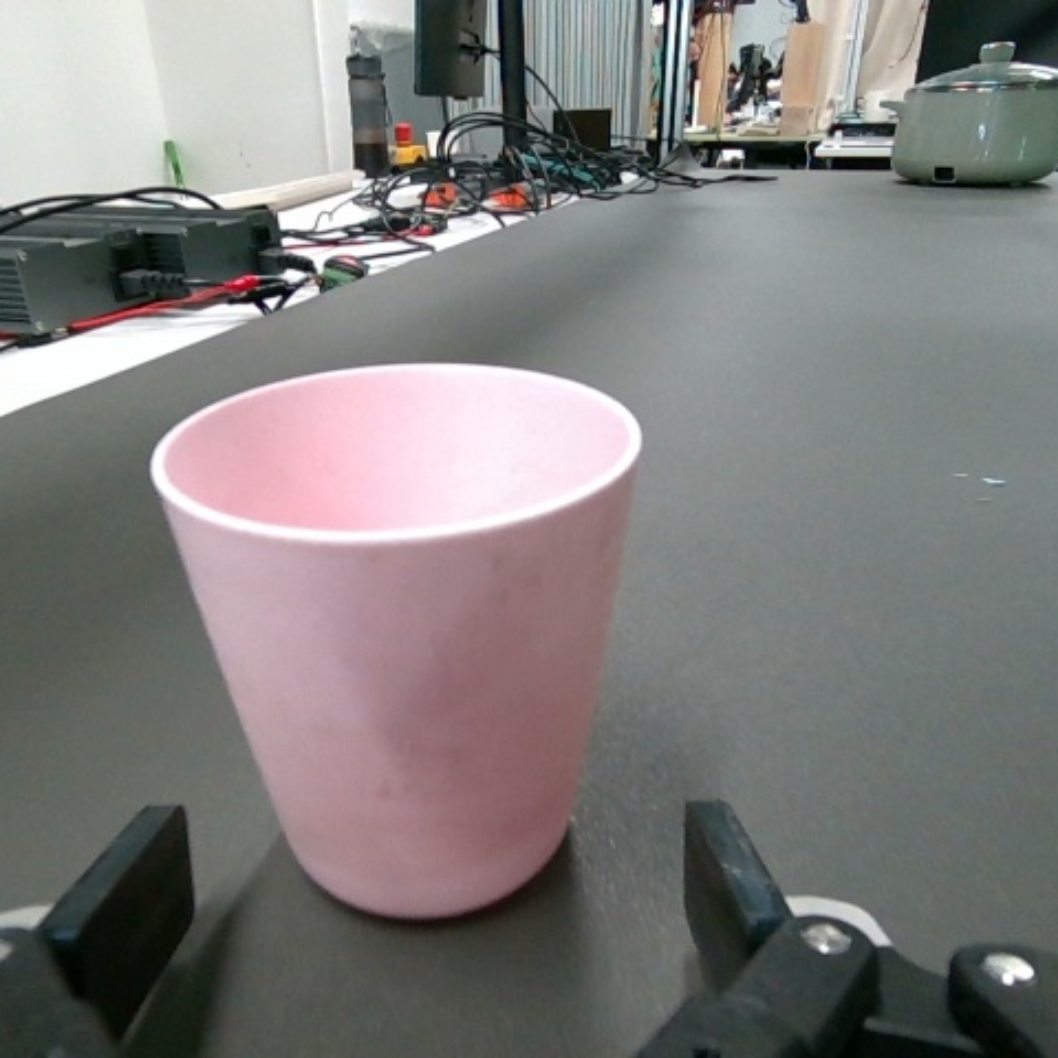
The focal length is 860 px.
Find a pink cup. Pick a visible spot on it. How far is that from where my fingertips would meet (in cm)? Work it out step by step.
Where the fingertips would meet: at (442, 861), depth ≈ 16.4 cm
Pink cup: at (397, 534), depth ≈ 10.3 cm
Ahead = object depth - fingertip depth = 10.3 - 16.4 = -6.1 cm
Right of the fingertips ≈ -0.2 cm
Down from the fingertips ≈ -6.3 cm
Straight-line distance = √(ahead² + right² + down²) = √((-6.1)² + (-0.2)² + (-6.3)²) = 8.8 cm
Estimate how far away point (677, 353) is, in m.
0.482
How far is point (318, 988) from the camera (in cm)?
14.0
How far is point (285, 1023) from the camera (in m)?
0.134
